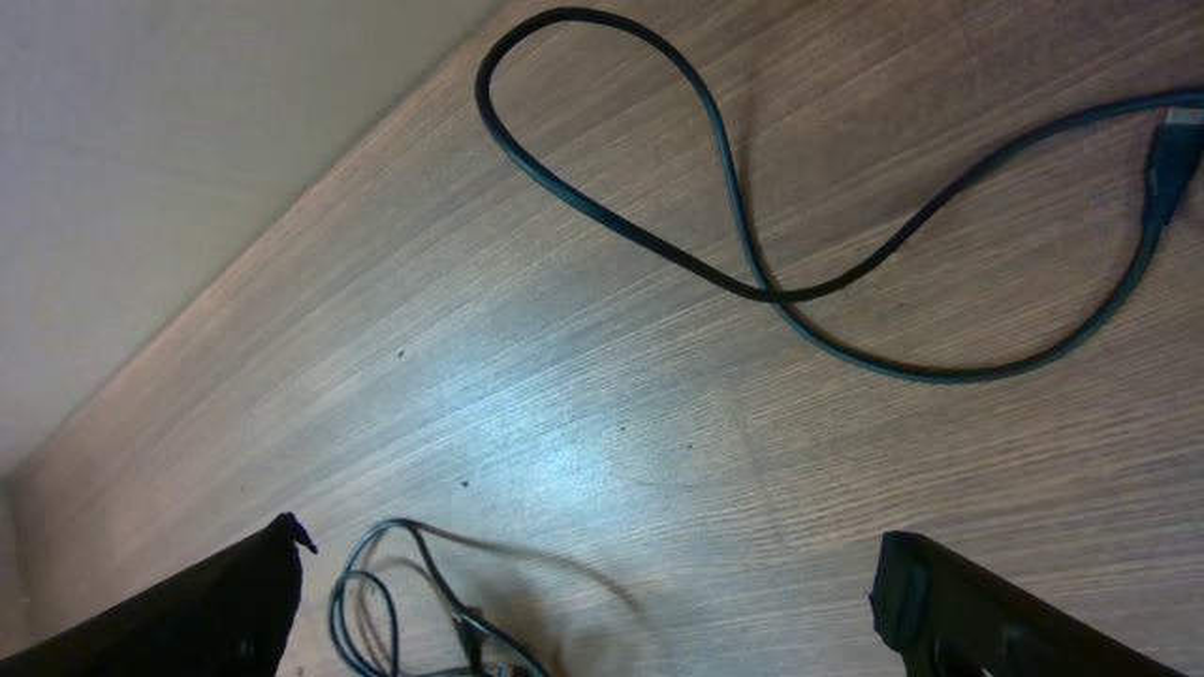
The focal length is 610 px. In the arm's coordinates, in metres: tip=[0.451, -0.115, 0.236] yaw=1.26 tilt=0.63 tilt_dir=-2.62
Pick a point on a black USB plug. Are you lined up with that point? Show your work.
Black USB plug: at (1176, 147)
Going straight down, the gripper lands at: (825, 399)
Gap right in the image: about 0.131 m
Gap up in the image: about 0.109 m
Image right, in the arm's axes = (cos(yaw), sin(yaw)) = (cos(1.26), sin(1.26)) = (0.306, 0.952)
Image up, in the arm's axes = (-sin(yaw), cos(yaw)) = (-0.952, 0.306)
Move = gap right * image right + gap up * image up = 0.131 * (0.306, 0.952) + 0.109 * (-0.952, 0.306) = (-0.064, 0.158) m
New position = tip + move = (0.451, -0.115) + (-0.064, 0.158) = (0.387, 0.043) m
Distance to move = sqrt((-0.064)^2 + 0.158^2) = 0.170 m
Lined up (within 0.02 m)? 0.170 >= 0.02, so no
